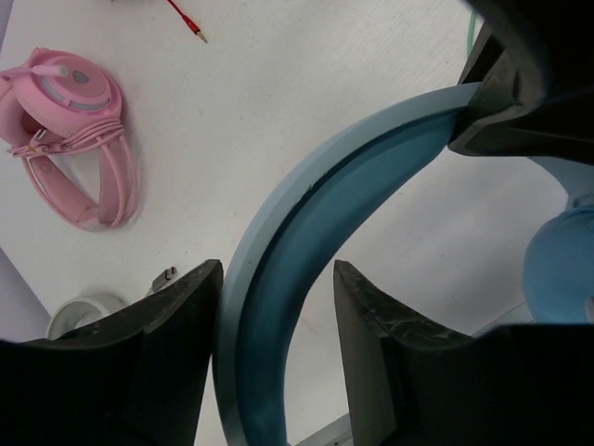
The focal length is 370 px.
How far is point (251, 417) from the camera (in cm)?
11.8
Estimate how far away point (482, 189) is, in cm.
29.4
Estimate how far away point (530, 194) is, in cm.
28.0
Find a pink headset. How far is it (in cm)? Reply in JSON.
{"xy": [60, 102], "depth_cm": 38.0}
